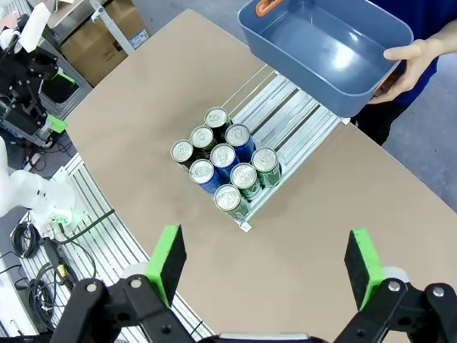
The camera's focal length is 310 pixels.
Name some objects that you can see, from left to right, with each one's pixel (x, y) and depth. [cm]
- black soda can: [182, 152]; 65.0 cm
- blue soda can: [202, 171]; 60.9 cm
- black soda can: [217, 119]; 66.7 cm
- blue soda can: [223, 157]; 61.6 cm
- green soda can: [228, 198]; 58.4 cm
- blue soda can: [237, 136]; 62.9 cm
- green soda can: [244, 177]; 59.5 cm
- green soda can: [267, 165]; 60.0 cm
- silver metal rack: [280, 116]; 78.3 cm

